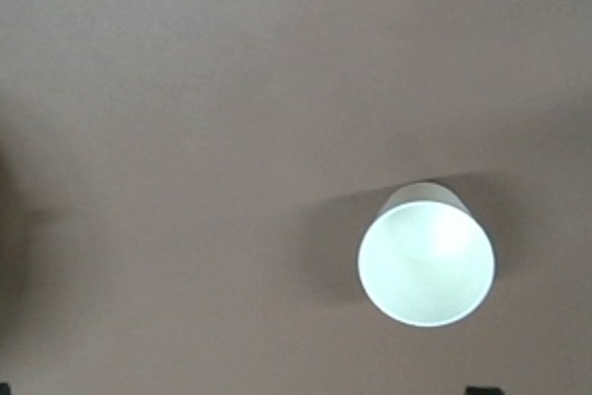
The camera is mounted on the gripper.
<question>Planning a pinch grasp on the white cup near (425, 258): how wide is it? Report lengths in mm. Tell me briefly.</question>
<answer>The white cup near (425, 258) measures 79 mm across.</answer>
